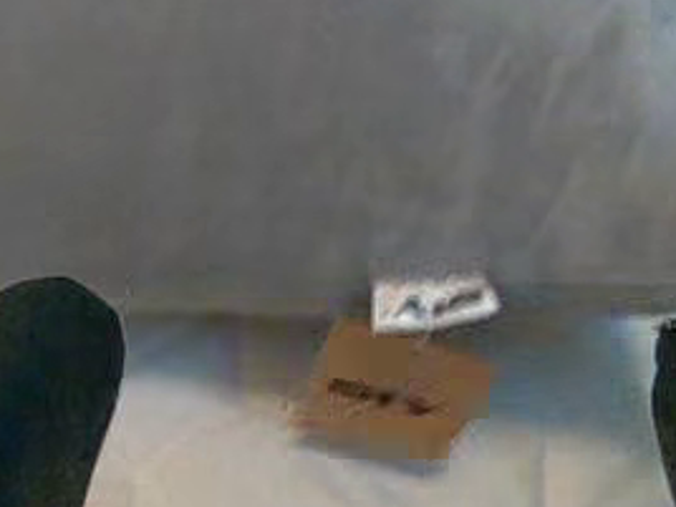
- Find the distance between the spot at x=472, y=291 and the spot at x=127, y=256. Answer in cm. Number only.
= 8.0
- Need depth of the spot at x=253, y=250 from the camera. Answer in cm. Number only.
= 23.5
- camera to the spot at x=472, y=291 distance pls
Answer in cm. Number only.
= 24.1
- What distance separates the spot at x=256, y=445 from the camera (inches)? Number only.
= 11.4
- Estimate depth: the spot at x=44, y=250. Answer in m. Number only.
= 0.233
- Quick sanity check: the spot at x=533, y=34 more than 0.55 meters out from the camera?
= No
